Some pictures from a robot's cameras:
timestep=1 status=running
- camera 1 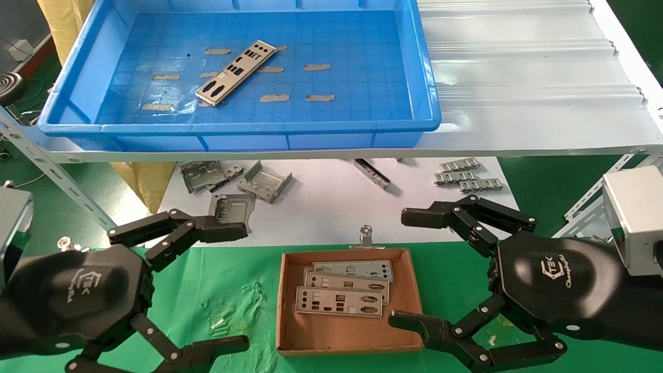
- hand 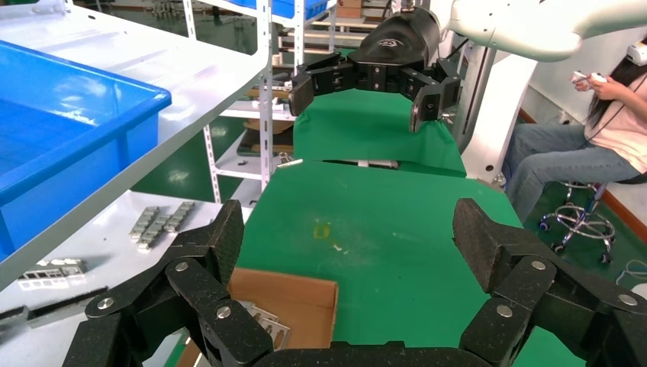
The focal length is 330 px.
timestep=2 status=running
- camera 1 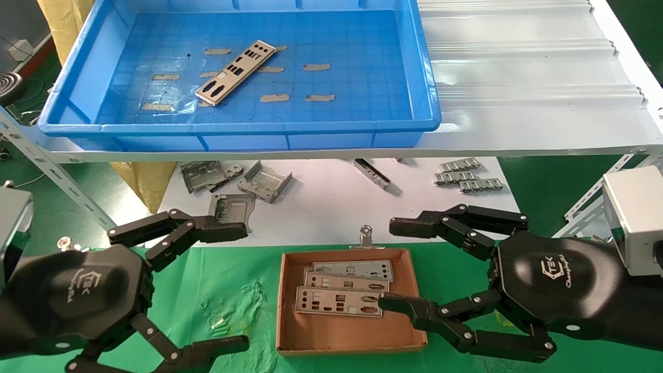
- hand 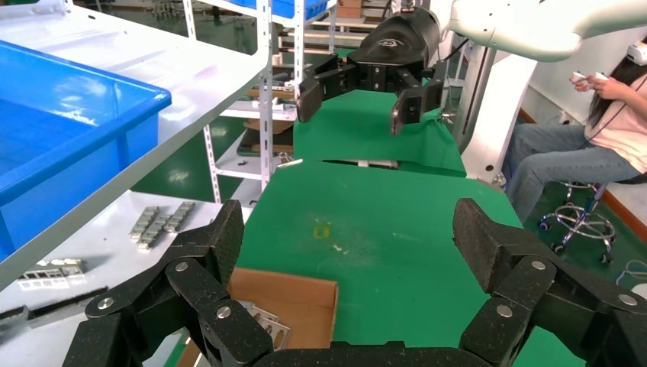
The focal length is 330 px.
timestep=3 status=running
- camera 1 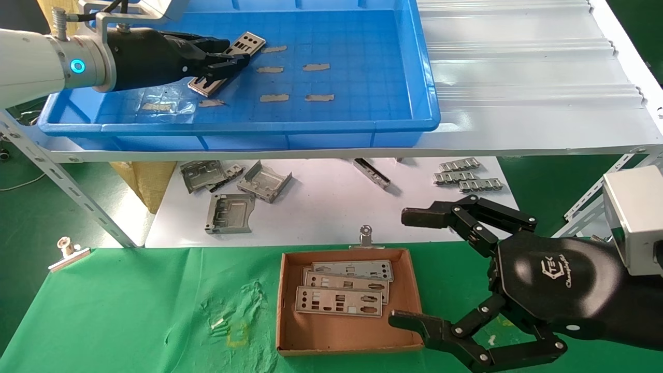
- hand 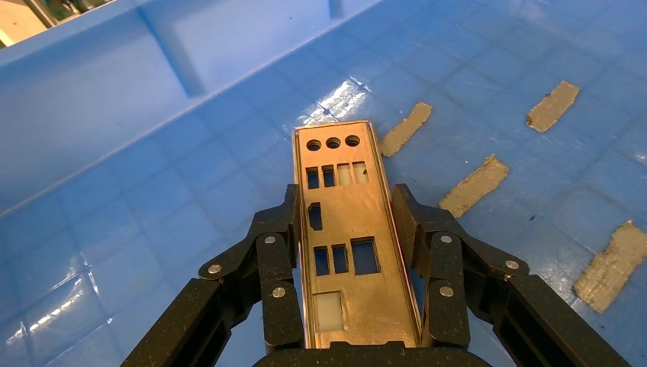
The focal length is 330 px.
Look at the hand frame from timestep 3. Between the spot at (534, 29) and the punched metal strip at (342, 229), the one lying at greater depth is the spot at (534, 29).
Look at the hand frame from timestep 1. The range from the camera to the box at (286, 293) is 54 centimetres.
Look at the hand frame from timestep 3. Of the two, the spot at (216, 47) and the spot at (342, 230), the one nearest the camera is the spot at (342, 230).
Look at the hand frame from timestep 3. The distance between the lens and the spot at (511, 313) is 10 centimetres.
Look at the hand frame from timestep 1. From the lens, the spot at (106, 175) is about 33 centimetres away.
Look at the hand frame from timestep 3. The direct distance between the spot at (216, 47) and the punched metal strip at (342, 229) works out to 16 centimetres.
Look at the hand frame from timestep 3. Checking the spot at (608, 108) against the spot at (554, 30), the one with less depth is the spot at (608, 108).
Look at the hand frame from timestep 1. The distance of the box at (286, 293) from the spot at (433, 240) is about 34 centimetres.
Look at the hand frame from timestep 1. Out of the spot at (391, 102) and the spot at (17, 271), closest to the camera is the spot at (17, 271).
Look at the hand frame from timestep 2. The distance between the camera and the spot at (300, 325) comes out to 51 centimetres.
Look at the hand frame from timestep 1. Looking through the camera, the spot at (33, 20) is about 70 centimetres away.
